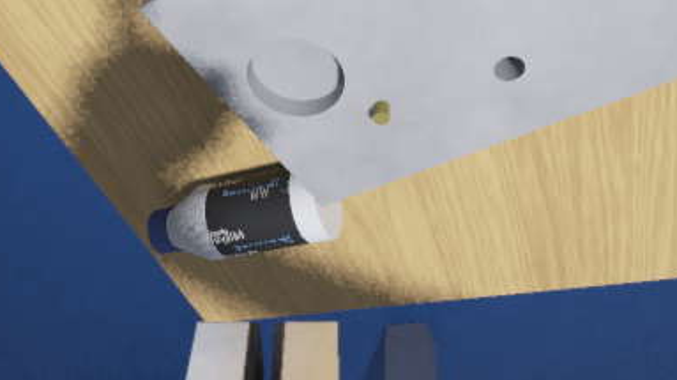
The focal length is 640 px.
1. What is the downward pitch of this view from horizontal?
42°.
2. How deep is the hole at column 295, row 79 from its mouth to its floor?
1.2 cm.
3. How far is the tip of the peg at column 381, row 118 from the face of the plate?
0.9 cm.
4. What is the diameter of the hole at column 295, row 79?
4.6 cm.
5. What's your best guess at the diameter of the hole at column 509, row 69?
1.4 cm.
